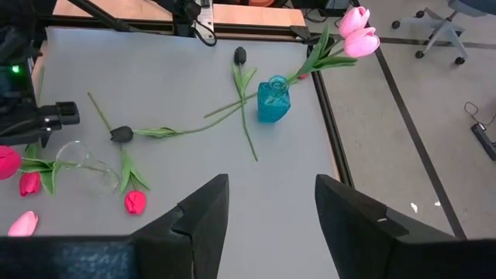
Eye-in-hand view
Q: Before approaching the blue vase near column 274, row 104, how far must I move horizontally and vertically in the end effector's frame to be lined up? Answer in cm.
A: 4.4cm to the right; 6.1cm down.
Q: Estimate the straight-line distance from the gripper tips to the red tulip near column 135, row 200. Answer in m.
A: 0.449m.
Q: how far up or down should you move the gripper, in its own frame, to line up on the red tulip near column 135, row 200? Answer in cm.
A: 22.1cm down.
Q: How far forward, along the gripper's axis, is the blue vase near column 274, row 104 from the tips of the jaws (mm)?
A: 443mm.
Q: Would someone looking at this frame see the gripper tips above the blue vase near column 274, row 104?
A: No.
